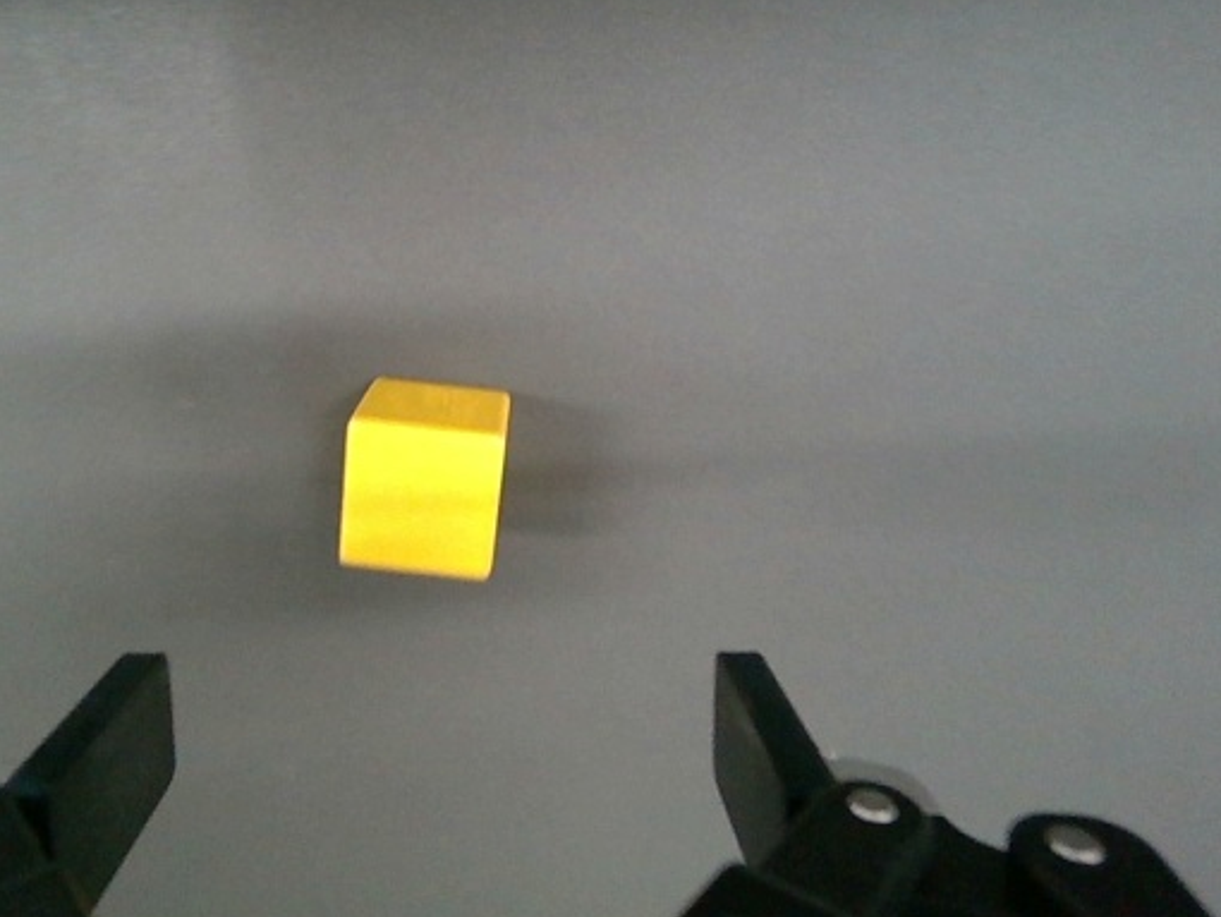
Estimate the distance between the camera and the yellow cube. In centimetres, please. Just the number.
28.1
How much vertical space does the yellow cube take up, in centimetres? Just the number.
5.5
